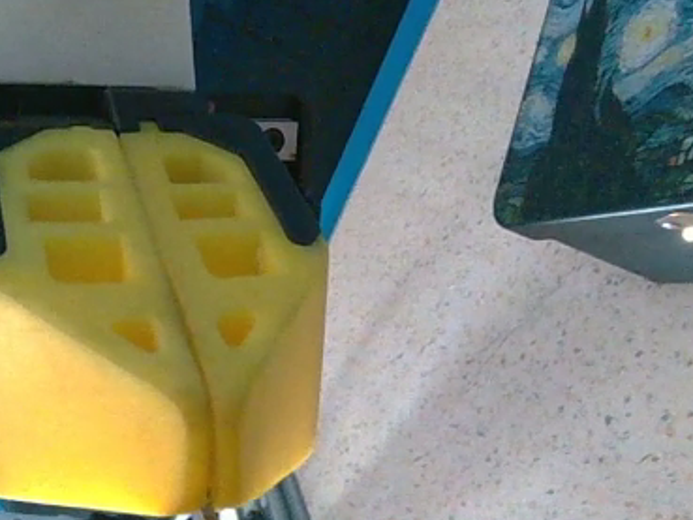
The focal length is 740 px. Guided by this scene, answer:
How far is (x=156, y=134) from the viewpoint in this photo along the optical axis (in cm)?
12.0

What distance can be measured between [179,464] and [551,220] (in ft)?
0.652

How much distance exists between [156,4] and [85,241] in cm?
6.7

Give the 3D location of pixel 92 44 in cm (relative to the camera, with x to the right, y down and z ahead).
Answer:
(-4.9, -4.2, 14.0)

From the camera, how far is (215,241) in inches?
3.98

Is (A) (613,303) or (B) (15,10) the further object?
(A) (613,303)

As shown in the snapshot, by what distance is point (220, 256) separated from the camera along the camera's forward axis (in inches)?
3.98

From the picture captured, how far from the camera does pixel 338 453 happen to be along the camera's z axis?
505mm

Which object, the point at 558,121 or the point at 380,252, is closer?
the point at 558,121

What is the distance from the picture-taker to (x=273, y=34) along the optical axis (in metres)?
0.695

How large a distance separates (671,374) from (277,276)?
0.229 m

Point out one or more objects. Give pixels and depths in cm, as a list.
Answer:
- swirl-painted tin (686, 44): 22.4 cm
- table (509, 457): 34.6 cm

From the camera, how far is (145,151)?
11.4cm

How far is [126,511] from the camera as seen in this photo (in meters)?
0.083

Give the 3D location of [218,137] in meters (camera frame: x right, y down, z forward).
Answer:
(-0.022, -0.021, 0.124)

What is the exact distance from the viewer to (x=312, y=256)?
0.103 meters

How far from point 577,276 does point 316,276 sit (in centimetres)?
27.2

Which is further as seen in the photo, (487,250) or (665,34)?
(487,250)
